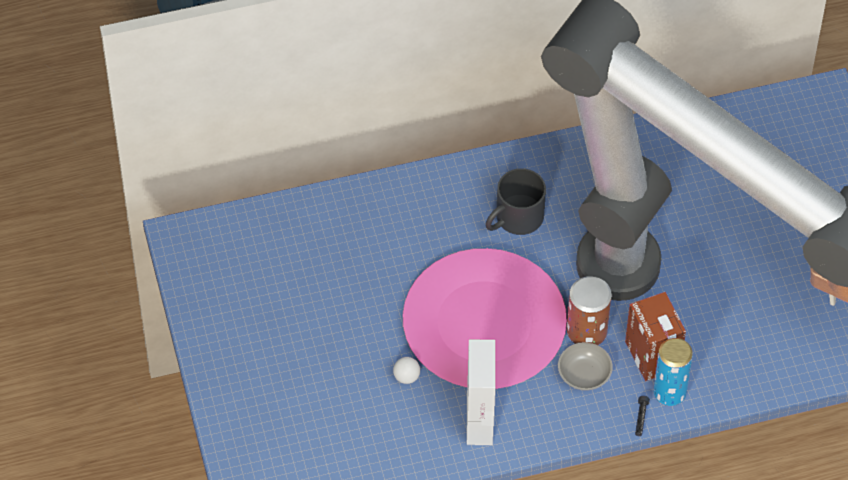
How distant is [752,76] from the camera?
5.526 metres

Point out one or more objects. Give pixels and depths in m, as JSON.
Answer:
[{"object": "can", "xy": [588, 311], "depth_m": 4.917}, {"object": "plate", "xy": [484, 311], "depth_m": 5.049}]

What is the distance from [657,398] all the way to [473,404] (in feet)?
1.086

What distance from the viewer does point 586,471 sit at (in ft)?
18.900

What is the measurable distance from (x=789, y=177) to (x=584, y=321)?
50.2 cm

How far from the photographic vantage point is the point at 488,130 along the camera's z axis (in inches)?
214.54

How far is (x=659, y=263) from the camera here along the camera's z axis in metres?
5.065

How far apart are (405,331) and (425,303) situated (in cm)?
6.5

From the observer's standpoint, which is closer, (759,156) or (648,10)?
(759,156)

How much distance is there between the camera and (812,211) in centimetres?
459.3

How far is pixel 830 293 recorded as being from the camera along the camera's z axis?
15.584ft

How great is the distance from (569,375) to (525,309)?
0.142 m

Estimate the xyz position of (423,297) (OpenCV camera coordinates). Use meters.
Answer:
(-0.001, 0.094, 5.053)

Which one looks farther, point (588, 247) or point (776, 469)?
point (776, 469)

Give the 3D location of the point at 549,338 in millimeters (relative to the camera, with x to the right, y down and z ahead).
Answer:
(203, 159, 5012)

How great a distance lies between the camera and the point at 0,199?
6.075 m

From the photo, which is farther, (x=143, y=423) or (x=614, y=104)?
(x=143, y=423)

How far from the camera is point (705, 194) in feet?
16.983
